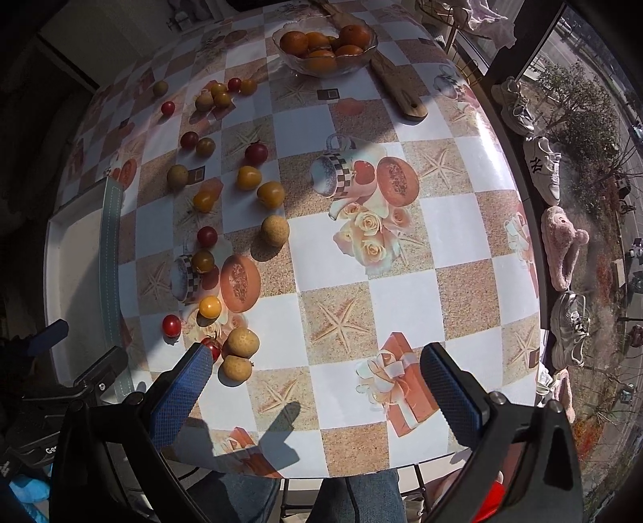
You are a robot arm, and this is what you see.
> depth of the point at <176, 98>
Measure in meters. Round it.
0.26
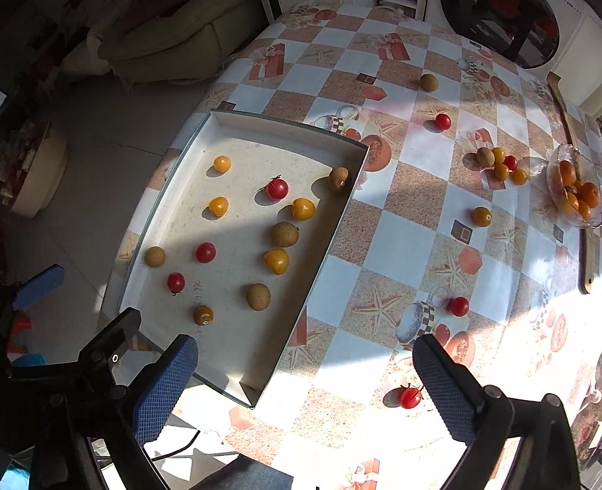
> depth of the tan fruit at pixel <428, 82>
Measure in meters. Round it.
0.27
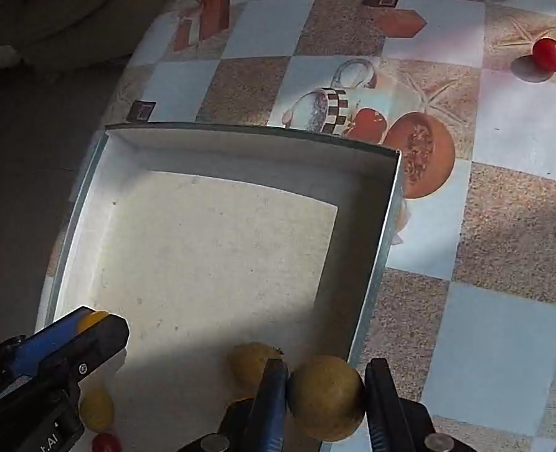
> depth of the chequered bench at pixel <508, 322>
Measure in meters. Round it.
0.16
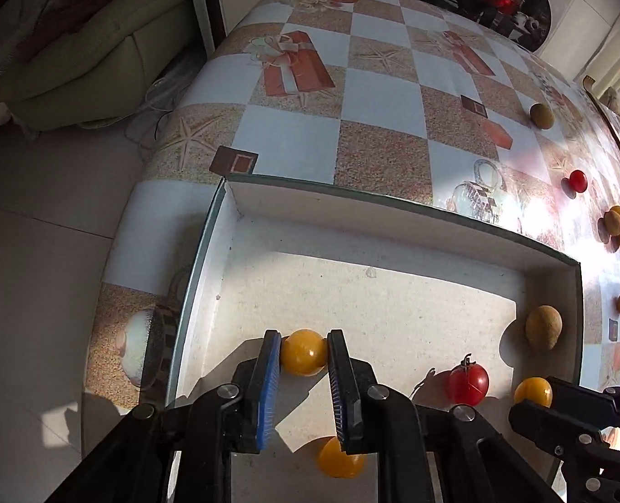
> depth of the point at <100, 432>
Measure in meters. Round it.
0.10
